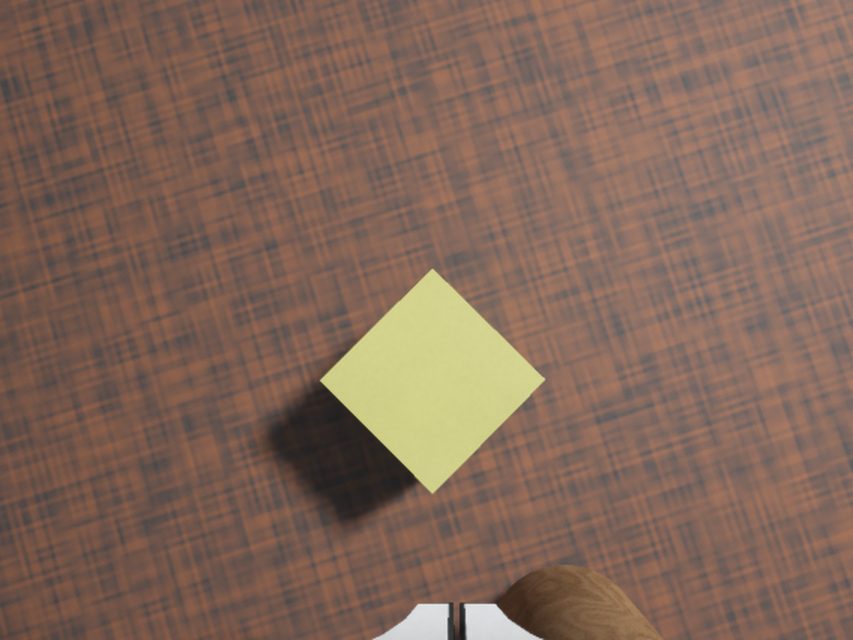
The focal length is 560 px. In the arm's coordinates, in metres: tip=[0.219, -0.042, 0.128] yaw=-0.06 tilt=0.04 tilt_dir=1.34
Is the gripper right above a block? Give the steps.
Block: at (433, 380)
Spot straight below the gripper: (454, 513)
Error right in the picture: about -0.006 m
Error up in the picture: about 0.046 m
Picture right, in the arm's axes = (cos(yaw), sin(yaw)) = (cos(-0.06), sin(-0.06)) = (0.998, -0.060)
Picture up, in the arm's axes = (-sin(yaw), cos(yaw)) = (0.060, 0.998)
Move = error right * picture right + error up * picture up = -0.006 * (0.998, -0.060) + 0.046 * (0.060, 0.998) = (-0.003, 0.046) m
Goal = tip + move = (0.219, -0.042) + (-0.003, 0.046) = (0.216, 0.004) m
Length of the move = sqrt((-0.003)^2 + 0.046^2) = 0.046 m
Lined up (within 0.02 m)? 0.046 >= 0.02, so no
